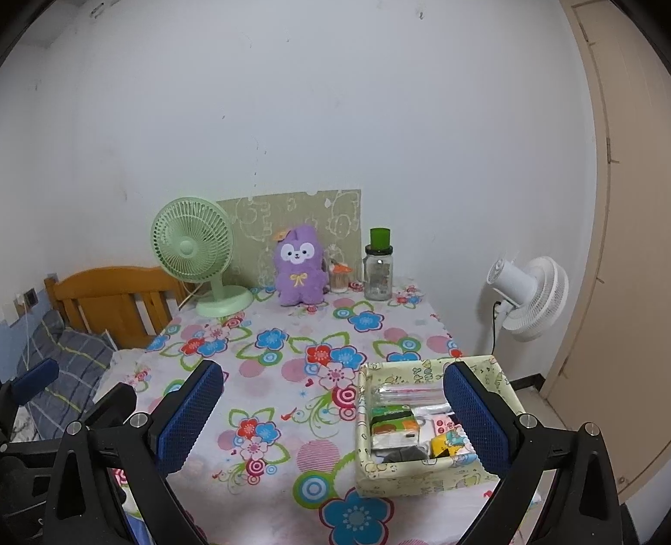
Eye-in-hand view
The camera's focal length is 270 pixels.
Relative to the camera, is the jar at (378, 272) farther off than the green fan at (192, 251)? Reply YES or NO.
YES.
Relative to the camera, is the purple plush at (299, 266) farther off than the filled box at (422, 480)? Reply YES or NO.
YES.
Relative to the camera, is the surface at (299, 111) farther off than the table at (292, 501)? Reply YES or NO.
YES.
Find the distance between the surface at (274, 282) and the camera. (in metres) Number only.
0.835
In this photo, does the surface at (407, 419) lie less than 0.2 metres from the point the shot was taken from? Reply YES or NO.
NO.
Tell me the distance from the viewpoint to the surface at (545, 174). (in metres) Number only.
0.718
